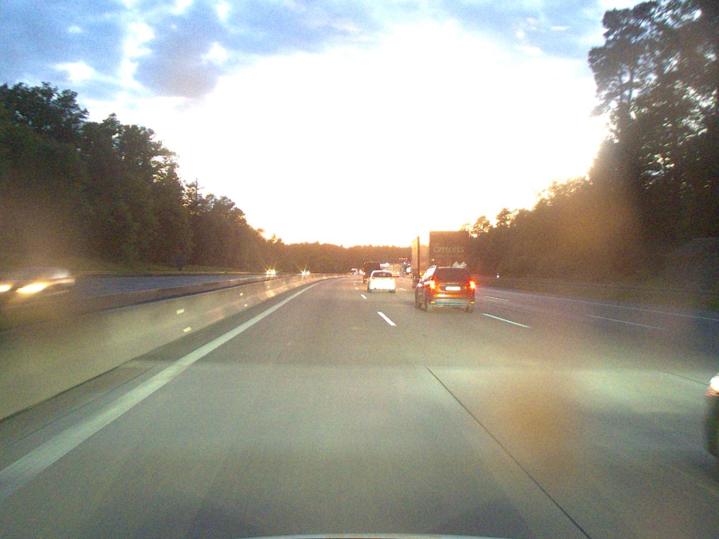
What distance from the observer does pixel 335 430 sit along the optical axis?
23.1 ft

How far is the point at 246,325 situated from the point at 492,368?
985 cm

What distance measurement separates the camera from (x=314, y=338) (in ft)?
53.9

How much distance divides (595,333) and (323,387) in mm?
11530

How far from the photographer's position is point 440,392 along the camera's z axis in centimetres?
933

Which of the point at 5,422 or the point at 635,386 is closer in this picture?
the point at 5,422

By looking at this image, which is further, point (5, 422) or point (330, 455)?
point (5, 422)

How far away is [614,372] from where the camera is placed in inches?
450

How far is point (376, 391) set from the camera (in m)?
9.36

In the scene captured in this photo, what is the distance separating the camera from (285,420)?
295 inches

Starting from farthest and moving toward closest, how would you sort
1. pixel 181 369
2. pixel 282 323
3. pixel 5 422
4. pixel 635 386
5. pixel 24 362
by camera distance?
1. pixel 282 323
2. pixel 181 369
3. pixel 635 386
4. pixel 24 362
5. pixel 5 422

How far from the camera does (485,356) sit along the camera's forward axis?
13435 mm

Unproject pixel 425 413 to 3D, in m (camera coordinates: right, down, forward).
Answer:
(0.72, 1.50, 7.94)

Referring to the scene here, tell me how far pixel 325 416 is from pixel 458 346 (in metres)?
7.66

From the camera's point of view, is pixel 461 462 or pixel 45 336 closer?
pixel 461 462

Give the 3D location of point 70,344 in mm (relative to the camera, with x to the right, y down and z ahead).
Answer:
(-3803, 945, 9489)

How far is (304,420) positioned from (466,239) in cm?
3964

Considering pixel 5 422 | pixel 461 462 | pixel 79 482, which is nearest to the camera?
pixel 79 482

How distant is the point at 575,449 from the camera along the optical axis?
644cm

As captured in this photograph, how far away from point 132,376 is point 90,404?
2.20 metres

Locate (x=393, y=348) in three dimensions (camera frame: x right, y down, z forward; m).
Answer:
(0.69, 1.51, 14.48)

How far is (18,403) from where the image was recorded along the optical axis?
7.49m

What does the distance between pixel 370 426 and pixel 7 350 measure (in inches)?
155
